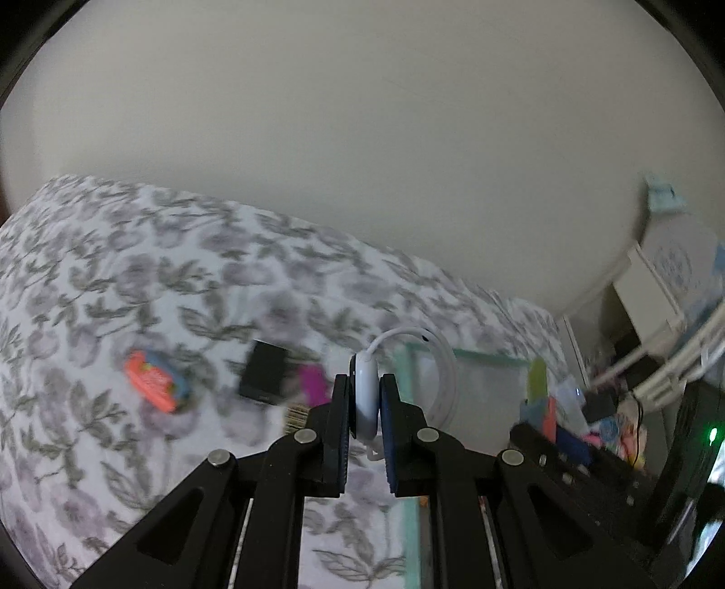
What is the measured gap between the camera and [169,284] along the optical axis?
27.5cm

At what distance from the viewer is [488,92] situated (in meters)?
0.265

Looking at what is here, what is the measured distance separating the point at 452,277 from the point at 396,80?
33.1 cm

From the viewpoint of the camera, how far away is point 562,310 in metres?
0.559

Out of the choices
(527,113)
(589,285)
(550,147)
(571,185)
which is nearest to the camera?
(527,113)

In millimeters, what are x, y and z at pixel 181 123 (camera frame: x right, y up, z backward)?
(-288, 301, -297)

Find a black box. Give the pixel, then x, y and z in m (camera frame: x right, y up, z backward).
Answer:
(264, 373), at (-0.087, -0.055, -0.235)

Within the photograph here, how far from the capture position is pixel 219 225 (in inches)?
13.90

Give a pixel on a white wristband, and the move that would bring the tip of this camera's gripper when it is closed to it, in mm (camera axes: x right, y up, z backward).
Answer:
[365, 394], offset (2, 3, 28)

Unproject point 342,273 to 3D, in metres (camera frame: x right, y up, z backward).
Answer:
(-0.026, 0.052, -0.380)

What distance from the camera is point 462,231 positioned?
16.99 inches

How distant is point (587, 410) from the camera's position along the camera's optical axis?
1.117 feet

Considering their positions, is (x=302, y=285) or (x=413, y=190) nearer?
(x=302, y=285)

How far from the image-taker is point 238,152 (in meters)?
0.346

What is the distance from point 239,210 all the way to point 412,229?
27.8cm

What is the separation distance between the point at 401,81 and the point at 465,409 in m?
0.432

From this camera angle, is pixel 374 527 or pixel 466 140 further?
pixel 466 140

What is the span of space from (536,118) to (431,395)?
425mm

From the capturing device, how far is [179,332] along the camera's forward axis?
249 mm
